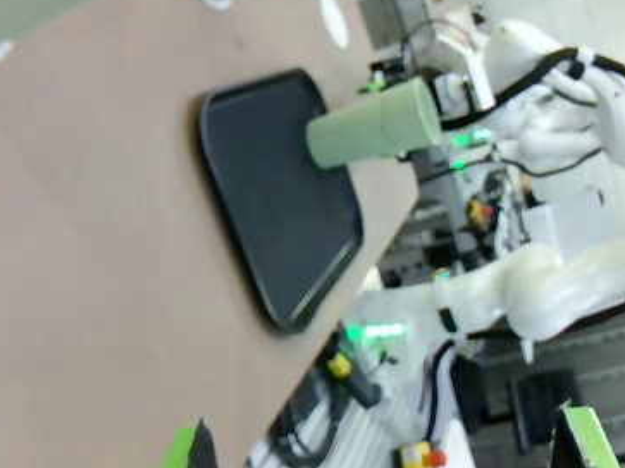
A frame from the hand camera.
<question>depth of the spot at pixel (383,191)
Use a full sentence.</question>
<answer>In camera coordinates, the spot at pixel (383,191) has a depth of 106.8 centimeters.</answer>
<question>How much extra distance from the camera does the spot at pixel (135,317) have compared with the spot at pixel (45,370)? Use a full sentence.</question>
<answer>The depth gap between the spot at pixel (45,370) and the farther spot at pixel (135,317) is 8.9 centimeters.</answer>
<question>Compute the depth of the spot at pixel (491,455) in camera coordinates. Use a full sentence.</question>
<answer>The distance between the lens and the spot at pixel (491,455) is 364.2 centimeters.</answer>
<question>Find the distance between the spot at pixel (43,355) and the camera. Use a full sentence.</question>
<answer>The distance between the lens and the spot at pixel (43,355) is 36.7 centimeters.</answer>
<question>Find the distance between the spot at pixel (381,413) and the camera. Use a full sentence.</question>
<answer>The depth of the spot at pixel (381,413) is 120.1 centimeters.</answer>
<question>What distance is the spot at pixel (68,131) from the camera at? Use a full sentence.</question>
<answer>The spot at pixel (68,131) is at a depth of 43.0 centimeters.</answer>
